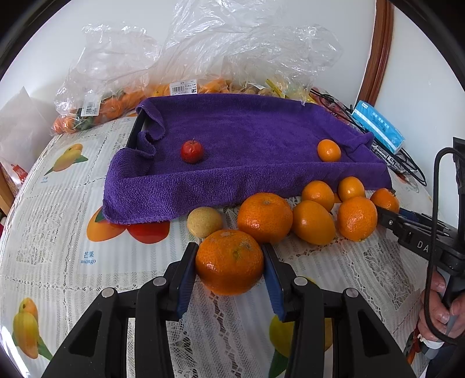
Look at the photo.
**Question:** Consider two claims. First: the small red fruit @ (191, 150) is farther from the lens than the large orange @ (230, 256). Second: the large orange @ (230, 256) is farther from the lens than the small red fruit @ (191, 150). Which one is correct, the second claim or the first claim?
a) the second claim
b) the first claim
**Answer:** b

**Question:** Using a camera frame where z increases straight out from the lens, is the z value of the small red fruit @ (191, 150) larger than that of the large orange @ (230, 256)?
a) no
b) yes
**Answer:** b

